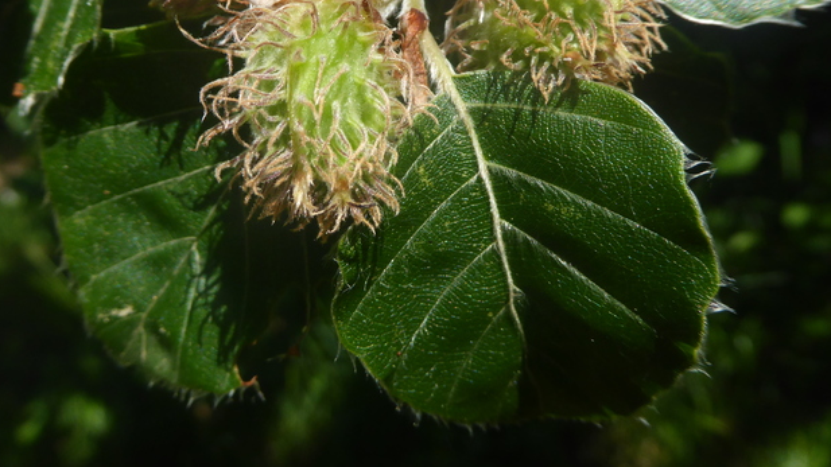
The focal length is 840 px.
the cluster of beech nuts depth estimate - 8.0 centimeters.
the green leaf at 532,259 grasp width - 3.9 centimeters.
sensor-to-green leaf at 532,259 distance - 8.5 centimeters.
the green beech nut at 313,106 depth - 7.7 centimeters.
